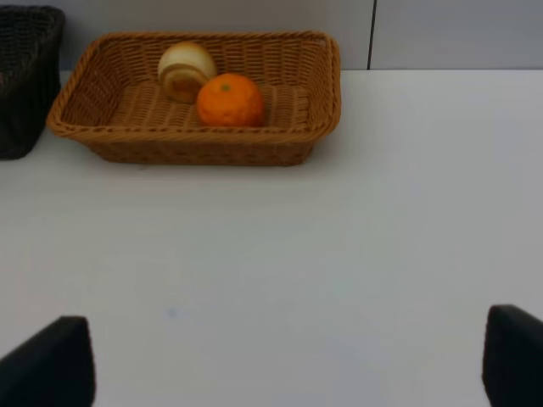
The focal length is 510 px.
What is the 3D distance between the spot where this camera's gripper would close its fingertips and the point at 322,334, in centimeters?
29.7

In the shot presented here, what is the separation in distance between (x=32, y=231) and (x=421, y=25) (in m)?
0.489

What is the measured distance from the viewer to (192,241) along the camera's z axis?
0.479 metres

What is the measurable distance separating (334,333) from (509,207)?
0.219 metres

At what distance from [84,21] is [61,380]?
0.630 metres

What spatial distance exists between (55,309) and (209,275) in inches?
5.13

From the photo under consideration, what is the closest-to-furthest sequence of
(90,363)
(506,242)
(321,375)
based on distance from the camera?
1. (90,363)
2. (321,375)
3. (506,242)

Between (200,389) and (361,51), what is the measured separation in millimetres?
456

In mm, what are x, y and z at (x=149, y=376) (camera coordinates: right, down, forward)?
(-91, 127, 389)

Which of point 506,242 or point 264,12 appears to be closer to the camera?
point 506,242

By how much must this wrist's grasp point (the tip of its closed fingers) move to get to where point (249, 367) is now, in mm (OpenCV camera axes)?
(-20, 91, 270)

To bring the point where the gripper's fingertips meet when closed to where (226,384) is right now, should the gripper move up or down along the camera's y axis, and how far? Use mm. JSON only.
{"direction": "down", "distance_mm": 101}

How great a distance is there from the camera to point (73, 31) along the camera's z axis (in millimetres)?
654

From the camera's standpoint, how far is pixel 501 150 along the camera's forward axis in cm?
54.5

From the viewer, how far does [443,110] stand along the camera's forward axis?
598 millimetres

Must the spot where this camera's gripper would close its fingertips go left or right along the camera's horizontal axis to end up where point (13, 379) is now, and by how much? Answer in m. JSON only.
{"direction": "left", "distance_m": 0.049}

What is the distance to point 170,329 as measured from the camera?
0.415 m

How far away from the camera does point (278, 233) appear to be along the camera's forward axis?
1.575 feet

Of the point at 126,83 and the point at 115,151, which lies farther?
the point at 126,83

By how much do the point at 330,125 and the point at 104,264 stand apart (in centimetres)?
24.5

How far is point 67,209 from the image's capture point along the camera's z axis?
0.515 m

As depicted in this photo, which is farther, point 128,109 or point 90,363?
point 128,109

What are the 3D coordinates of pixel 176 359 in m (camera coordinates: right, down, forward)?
(-0.072, 0.118, 0.397)

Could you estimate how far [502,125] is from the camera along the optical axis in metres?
0.573

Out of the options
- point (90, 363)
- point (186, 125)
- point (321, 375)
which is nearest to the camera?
point (90, 363)

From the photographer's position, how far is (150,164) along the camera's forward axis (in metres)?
0.556

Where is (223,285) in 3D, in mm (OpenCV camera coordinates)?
(-40, 68, 443)
